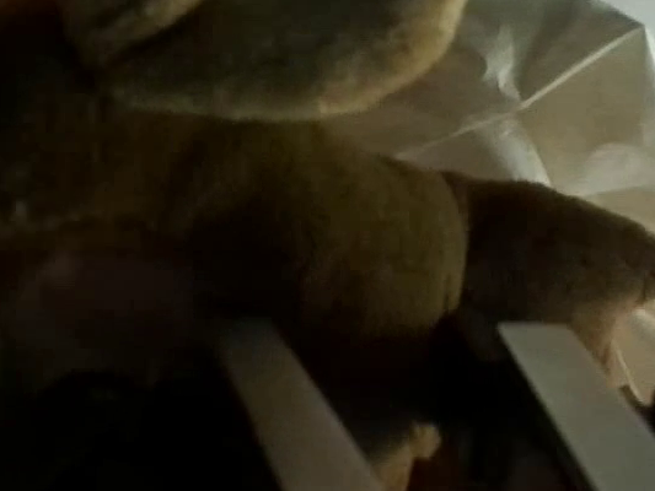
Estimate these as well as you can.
Checking the surface at (122, 48) against the surface at (508, 443), the farther from the camera turns out to be the surface at (508, 443).
The actual distance between the surface at (230, 226) and the surface at (508, 443) is close to 0.049 m.
The camera sees the surface at (6, 145) at a depth of 0.114 m.
In camera coordinates, the surface at (313, 334) has a depth of 0.129 m.
In this image, the depth of the surface at (173, 195) is roughly 0.120 m.
The distance between the lens and the surface at (80, 362) is 0.129 m.
The Euclidean distance from the surface at (6, 145) to the surface at (122, 48) measures 0.020 m.
The photo places the surface at (230, 226) at a depth of 0.124 m.
